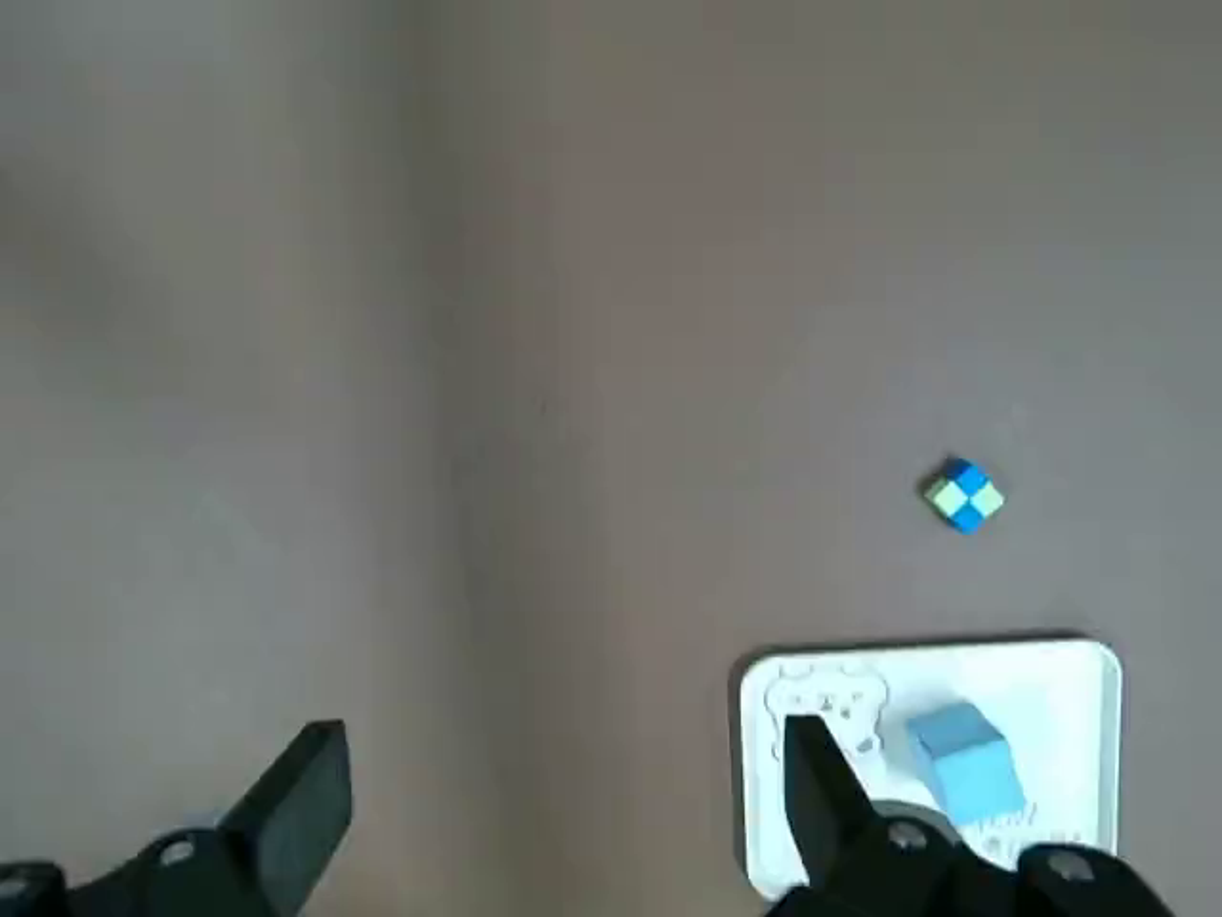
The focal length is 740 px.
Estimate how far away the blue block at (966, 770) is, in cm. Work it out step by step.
True size ≈ 8.5 cm
Endpoints: (947, 708), (982, 819)
Size in the image = √((982 - 947)² + (819 - 708)²) = 116 px
Distance = focal length · true size / size in the image = 740 · 8.5 / 116 = 54.2 cm
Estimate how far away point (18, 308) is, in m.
0.59
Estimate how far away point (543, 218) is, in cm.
56.3
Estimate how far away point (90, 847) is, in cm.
65.1
